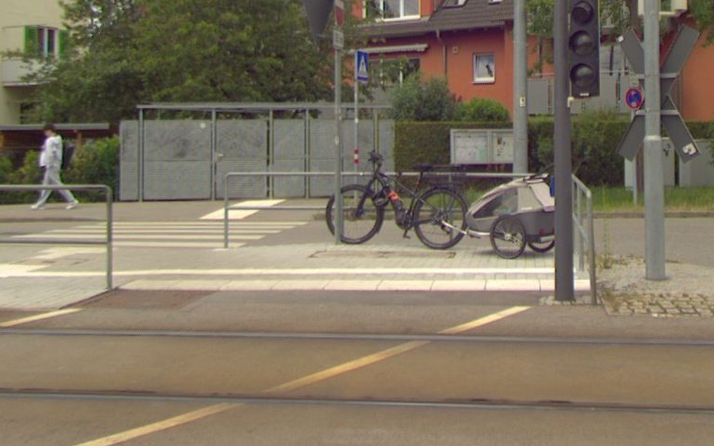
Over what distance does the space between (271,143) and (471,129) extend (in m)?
4.87

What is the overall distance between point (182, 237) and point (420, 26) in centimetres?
2409

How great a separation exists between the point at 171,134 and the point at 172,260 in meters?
11.5

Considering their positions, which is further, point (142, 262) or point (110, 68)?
point (110, 68)

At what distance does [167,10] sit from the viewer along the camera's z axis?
2457cm

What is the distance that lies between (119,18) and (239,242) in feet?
56.3

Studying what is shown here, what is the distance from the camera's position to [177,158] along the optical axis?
71.4ft

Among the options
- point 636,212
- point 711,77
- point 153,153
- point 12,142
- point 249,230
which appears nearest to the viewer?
point 249,230

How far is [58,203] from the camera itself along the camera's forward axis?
21.1m

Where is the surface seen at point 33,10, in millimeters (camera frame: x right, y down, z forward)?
(-12721, -8088, 36505)

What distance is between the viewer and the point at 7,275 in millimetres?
9854

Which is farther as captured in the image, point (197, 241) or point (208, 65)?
point (208, 65)

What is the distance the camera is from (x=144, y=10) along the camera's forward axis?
27.2 meters

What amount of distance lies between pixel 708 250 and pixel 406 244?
3.68 meters

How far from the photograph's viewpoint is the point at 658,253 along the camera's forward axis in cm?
1005

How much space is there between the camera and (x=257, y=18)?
1093 inches

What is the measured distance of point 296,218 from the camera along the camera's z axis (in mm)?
17757

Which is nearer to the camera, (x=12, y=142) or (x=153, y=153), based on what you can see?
(x=153, y=153)

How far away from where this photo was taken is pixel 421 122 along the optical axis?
73.1 ft

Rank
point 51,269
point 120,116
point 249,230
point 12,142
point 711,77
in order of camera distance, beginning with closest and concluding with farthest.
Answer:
point 51,269 → point 249,230 → point 12,142 → point 120,116 → point 711,77

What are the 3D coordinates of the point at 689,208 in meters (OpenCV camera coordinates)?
(6.25, -0.25, 16.98)

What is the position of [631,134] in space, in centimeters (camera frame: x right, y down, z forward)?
(264, -81, 868)

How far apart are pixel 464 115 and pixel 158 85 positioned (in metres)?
8.94
